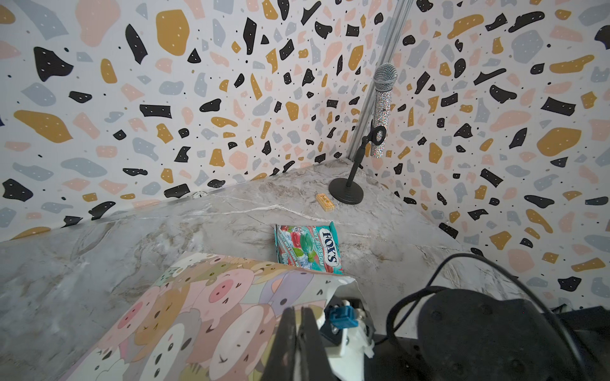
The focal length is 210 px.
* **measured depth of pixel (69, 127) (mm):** 366
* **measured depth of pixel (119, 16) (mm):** 331
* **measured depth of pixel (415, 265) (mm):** 531
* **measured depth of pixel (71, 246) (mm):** 399
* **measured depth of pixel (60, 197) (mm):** 412
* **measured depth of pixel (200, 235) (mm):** 472
